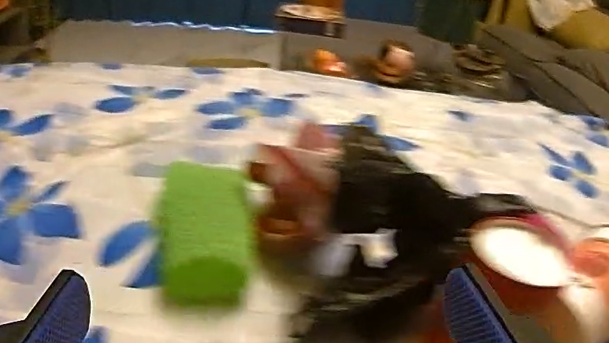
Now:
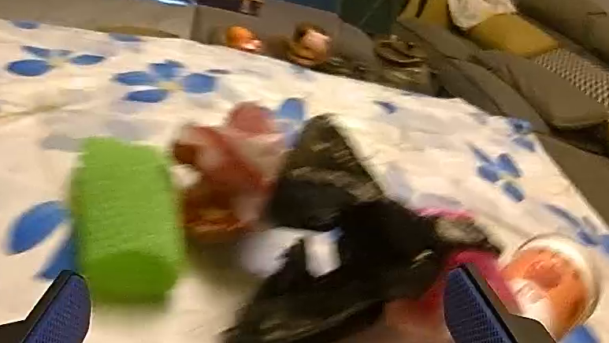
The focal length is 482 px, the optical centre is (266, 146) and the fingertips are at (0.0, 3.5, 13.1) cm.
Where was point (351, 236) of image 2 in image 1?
[401, 236]
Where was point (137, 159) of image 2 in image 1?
[212, 179]
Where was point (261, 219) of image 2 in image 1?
[326, 226]
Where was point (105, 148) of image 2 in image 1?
[184, 171]
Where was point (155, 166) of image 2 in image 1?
[230, 185]
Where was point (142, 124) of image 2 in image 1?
[222, 148]
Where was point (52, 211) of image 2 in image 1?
[139, 229]
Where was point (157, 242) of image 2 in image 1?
[230, 250]
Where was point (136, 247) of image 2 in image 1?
[210, 255]
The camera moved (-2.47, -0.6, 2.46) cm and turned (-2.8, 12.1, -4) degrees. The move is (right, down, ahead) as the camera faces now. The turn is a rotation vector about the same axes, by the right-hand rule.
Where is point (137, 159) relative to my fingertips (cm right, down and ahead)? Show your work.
Same point in image 1: (212, 179)
Lens distortion: too large to triangulate
Depth ≈ 28.0 cm
Right of the camera ≈ -7.7 cm
Down from the camera ≈ 0.8 cm
Offset = (right, down, depth) − fingertips = (-7.7, 0.8, 28.0) − (0.0, 3.5, 13.1) = (-7.7, -2.7, 14.9) cm
Is that point where the fingertips would close? no
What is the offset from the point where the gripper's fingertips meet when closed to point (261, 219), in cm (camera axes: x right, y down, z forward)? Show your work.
Same point in image 1: (326, 226)
Lens distortion: small
With the camera's turn undone = (326, 226) rotated by (2.8, -12.1, 4) degrees = (219, 202)
Disparity in x = 219 − 261 = -42 px
Pixels from centre = 219 − 266 = -47 px
Depth = (focal length × move right − pixels from centre × move ahead) / disparity = (482 × (-2.47) − (-47) × 2.46) / (-42) = (-1190.54 − (-115.62)) / (-42) = -1074.92 / (-42) = 25.6 cm
Right of the camera = (x − centre x) × depth / focal length = (261 − 266) × 25.6 / 482 = -0.3 cm
Down from the camera = (y − centre y) × depth / focal length = (219 − 146) × 25.6 / 482 = 3.9 cm
Offset = (right, down, depth) − fingertips = (-0.3, 3.9, 25.6) − (0.0, 3.5, 13.1) = (-0.3, 0.4, 12.5) cm
Is that point where the fingertips would close? no
